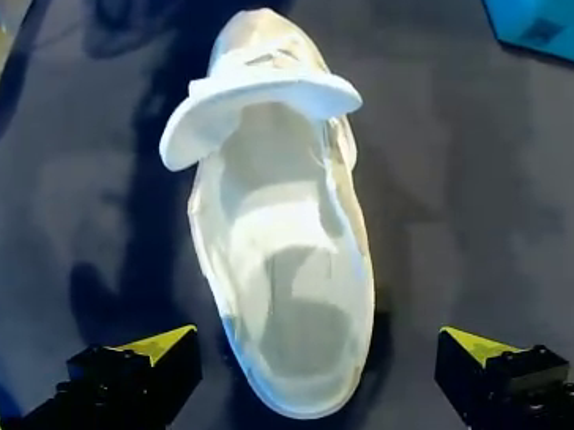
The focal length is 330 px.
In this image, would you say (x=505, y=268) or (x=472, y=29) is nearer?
(x=505, y=268)

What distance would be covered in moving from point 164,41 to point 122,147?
11.6 cm

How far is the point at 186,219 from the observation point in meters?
0.267

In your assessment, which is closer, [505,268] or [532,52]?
[505,268]

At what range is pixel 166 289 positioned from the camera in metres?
0.261

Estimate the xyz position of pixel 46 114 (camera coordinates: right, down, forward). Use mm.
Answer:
(-276, -111, 291)

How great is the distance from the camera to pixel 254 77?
0.095m

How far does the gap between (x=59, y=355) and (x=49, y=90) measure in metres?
0.289

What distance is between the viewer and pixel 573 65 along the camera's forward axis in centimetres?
26.2

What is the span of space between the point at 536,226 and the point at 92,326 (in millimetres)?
429

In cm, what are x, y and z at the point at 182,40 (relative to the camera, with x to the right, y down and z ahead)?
(-10.9, -17.3, 28.8)

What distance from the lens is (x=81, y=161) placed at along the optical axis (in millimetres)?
280

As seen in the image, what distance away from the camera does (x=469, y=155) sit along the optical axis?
259 mm

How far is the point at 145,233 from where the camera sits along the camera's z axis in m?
0.268

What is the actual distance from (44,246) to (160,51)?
229 millimetres

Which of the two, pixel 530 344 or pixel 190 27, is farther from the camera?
pixel 190 27

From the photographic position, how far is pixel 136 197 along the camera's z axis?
10.71 inches

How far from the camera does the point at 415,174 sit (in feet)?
0.853

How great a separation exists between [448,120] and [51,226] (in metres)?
0.396

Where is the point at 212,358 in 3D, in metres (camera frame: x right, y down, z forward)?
(-0.064, 0.118, 0.253)

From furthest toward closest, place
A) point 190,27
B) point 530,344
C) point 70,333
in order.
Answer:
1. point 190,27
2. point 70,333
3. point 530,344

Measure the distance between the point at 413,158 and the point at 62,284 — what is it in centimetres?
34.9

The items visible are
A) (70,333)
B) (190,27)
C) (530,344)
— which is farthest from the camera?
(190,27)
